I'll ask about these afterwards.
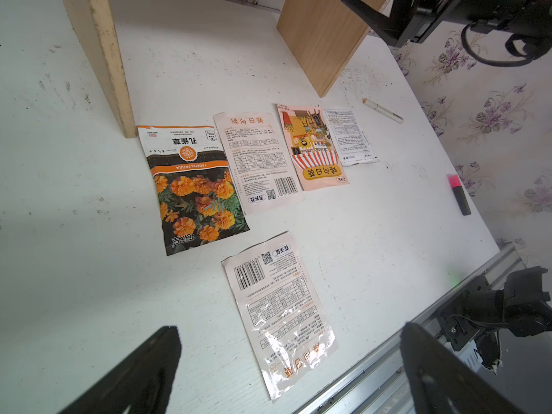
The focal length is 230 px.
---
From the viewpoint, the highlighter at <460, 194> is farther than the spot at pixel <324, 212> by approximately 17.4 cm.
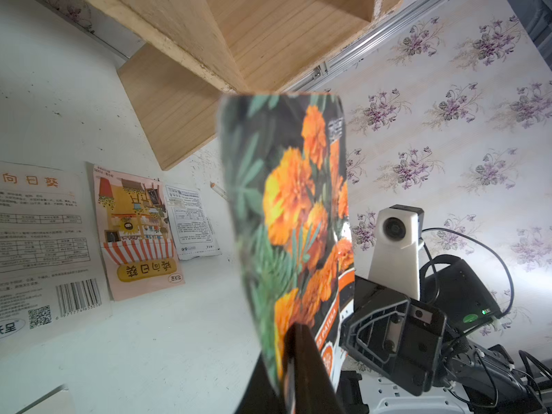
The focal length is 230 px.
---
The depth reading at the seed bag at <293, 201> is 7.9 cm.
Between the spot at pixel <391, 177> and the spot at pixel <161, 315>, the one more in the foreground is the spot at pixel <161, 315>.
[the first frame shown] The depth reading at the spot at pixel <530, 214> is 58.1 cm.
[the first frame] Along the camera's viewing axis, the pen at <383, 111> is 58.8 cm out.
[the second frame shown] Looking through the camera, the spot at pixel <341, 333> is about 15.9 cm away.
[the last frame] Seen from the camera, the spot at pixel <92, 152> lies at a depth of 34.7 cm.
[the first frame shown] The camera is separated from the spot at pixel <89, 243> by 27.6 cm.
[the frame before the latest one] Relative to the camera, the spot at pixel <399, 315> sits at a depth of 39.6 cm.
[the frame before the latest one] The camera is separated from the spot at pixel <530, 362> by 47.6 cm.
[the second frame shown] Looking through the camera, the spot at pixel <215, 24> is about 36.3 cm away.
